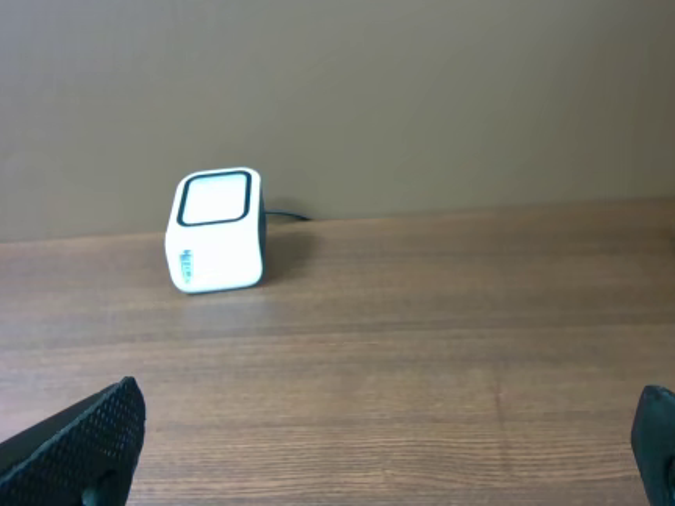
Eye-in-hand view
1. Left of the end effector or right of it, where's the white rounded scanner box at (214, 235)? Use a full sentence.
To bring the tool in line with the white rounded scanner box at (214, 235), nudge it left.
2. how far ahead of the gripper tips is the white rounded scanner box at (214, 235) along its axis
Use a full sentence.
The approach depth from the fingertips to the white rounded scanner box at (214, 235) is about 37 cm.
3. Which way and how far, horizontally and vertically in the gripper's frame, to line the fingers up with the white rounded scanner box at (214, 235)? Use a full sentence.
The alignment correction needed for the white rounded scanner box at (214, 235) in the tool frame is 17 cm left and 14 cm down.
